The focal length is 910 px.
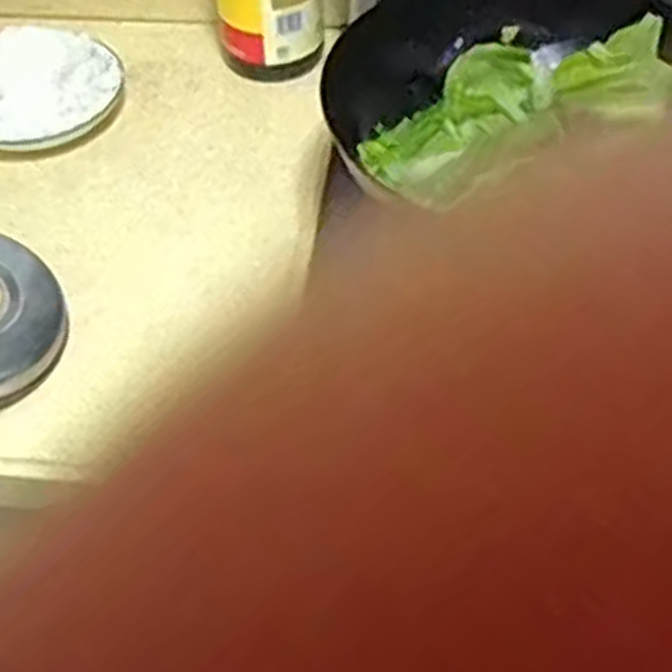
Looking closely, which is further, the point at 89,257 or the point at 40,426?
the point at 89,257

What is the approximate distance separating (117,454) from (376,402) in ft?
0.690

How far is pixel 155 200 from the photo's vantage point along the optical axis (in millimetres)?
824

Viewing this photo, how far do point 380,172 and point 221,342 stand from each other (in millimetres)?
184

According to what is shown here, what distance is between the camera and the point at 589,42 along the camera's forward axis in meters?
0.770

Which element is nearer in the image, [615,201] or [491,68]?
[615,201]

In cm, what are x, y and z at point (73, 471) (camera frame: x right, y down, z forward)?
(-18.6, 9.6, 63.9)

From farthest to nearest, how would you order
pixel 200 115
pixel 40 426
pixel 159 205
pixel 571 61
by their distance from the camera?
1. pixel 200 115
2. pixel 159 205
3. pixel 571 61
4. pixel 40 426

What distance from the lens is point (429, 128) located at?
709 mm

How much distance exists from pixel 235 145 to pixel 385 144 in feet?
0.738

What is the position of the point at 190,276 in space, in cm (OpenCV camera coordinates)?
(-12.3, -5.0, 76.8)

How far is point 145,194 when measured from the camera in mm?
832

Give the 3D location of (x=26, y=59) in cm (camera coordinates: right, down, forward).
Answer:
(-28.4, -25.3, 83.4)

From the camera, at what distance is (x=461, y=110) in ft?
2.378

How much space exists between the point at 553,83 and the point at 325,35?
0.995ft

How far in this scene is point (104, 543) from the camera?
27.22 inches

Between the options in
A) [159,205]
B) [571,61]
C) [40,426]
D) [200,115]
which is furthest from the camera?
[200,115]

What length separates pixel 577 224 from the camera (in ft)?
2.203

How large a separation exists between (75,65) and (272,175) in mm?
212

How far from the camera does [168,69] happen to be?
3.104 ft

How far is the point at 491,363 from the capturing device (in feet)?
2.458

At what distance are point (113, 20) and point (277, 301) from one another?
45.8 cm
